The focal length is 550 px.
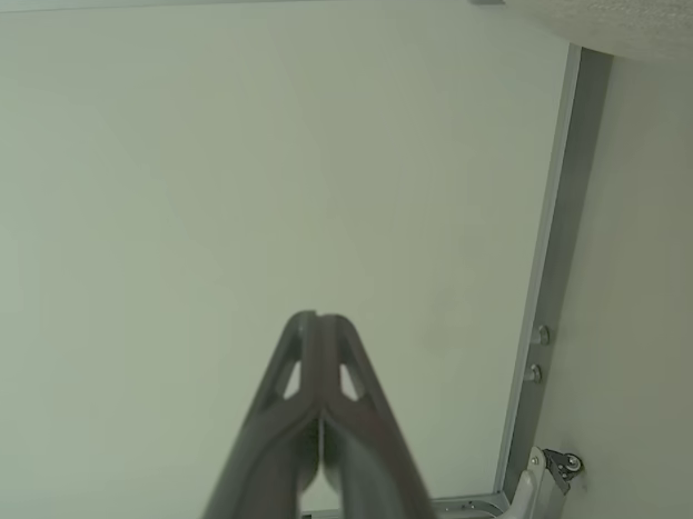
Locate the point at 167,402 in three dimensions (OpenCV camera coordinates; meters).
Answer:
(-0.328, 0.265, 0.960)

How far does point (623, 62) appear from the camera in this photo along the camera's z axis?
803 millimetres

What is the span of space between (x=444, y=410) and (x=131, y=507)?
26.09 inches

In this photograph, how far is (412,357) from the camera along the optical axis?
0.99m

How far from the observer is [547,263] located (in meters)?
1.00

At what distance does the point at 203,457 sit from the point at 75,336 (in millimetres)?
345

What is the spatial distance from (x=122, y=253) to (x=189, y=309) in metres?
0.14

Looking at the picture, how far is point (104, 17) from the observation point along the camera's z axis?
706mm

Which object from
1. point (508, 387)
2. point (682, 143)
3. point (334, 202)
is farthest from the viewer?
point (508, 387)

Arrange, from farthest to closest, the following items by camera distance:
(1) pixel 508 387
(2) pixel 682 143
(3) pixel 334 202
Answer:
(1) pixel 508 387 > (3) pixel 334 202 > (2) pixel 682 143

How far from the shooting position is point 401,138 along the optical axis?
0.83 meters

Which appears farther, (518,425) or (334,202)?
(518,425)

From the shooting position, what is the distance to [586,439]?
3.102 ft

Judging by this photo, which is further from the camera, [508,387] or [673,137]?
[508,387]

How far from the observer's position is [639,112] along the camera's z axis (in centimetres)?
78.0

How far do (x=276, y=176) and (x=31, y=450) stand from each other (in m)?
0.71

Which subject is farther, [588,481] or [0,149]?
[588,481]

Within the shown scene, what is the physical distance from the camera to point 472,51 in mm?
790

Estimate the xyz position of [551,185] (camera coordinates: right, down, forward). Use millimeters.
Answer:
(320, -115, 886)

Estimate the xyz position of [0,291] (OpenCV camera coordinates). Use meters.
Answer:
(-0.563, 0.053, 0.834)

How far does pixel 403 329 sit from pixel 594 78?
49.0 centimetres

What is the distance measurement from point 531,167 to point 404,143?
20.6 cm

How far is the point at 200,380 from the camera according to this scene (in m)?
0.95
